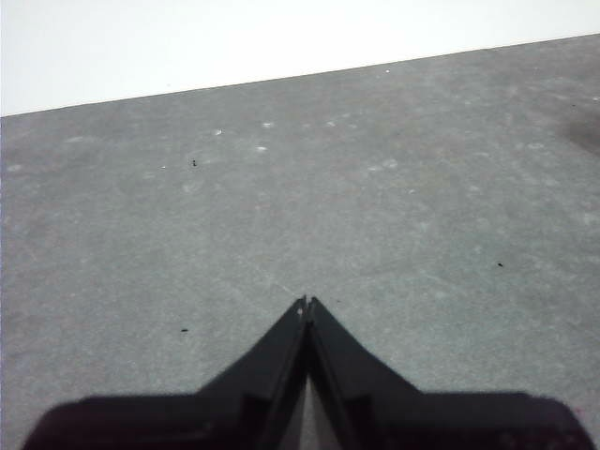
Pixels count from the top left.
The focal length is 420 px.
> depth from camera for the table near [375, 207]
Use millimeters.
375 millimeters
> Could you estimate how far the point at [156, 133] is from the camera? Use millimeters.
565 millimeters
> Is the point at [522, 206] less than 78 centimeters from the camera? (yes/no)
yes
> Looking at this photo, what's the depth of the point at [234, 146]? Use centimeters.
51.0 centimeters
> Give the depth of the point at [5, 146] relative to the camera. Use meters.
0.569 meters
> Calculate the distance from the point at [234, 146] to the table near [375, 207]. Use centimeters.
21.4 centimeters
